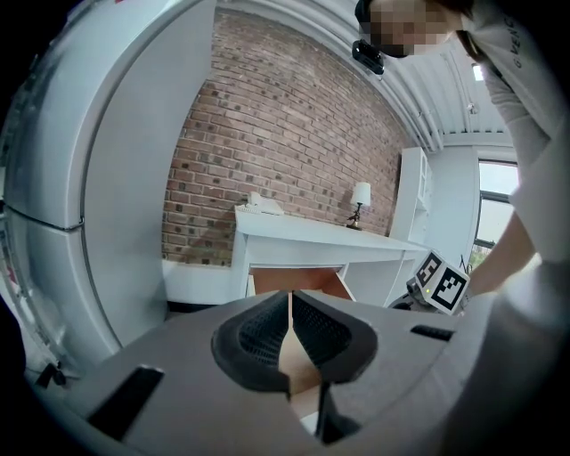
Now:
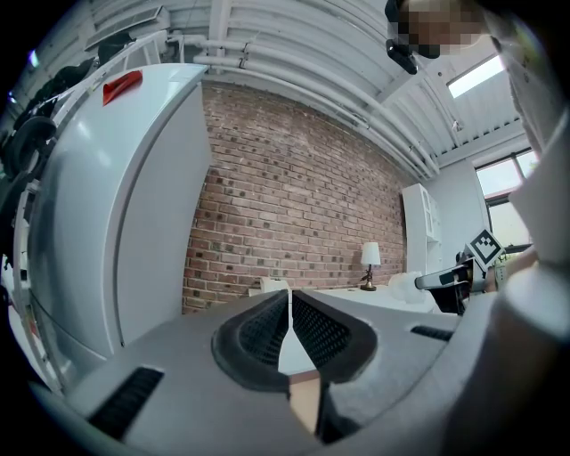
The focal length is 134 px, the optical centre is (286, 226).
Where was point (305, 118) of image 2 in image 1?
[314, 53]
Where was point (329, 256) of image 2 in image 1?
[321, 188]
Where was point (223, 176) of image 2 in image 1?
[219, 90]
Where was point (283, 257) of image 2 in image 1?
[274, 178]
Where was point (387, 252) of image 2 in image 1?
[377, 203]
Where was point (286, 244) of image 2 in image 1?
[278, 165]
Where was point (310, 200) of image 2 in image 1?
[308, 127]
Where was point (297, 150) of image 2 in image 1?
[302, 78]
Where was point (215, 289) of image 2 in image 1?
[199, 204]
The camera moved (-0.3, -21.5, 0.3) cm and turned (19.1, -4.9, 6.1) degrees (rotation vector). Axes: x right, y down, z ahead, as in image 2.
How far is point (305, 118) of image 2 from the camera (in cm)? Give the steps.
Match in image 1: (314, 53)
Lens distortion: too large to triangulate
Depth by eye: about 110.4 cm
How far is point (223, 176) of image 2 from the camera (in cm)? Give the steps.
Match in image 1: (219, 90)
Lens distortion: too large to triangulate
Depth by eye: about 78.5 cm
